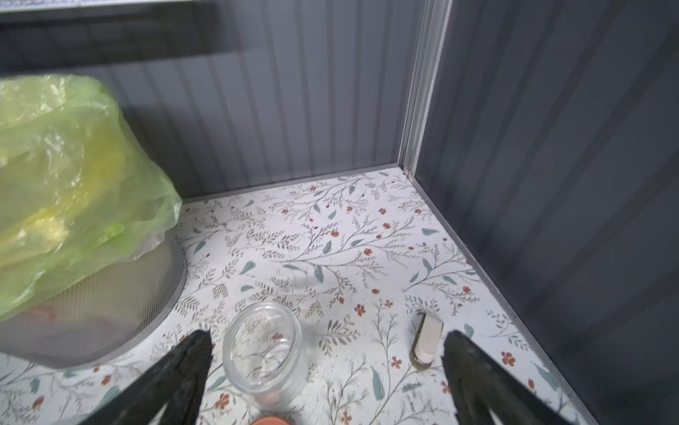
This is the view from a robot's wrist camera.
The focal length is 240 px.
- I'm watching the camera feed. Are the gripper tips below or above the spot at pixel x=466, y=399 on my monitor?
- Above.
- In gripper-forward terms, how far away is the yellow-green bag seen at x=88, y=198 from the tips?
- 5.3 inches.
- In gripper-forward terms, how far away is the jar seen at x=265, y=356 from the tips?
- 5.8 inches.
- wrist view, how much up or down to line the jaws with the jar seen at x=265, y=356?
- 9.0 inches down.
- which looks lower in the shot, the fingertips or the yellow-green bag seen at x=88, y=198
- The fingertips.
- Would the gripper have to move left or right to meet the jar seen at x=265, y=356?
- Left.
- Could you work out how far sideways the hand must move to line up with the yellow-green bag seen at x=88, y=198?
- 8.7 inches left.
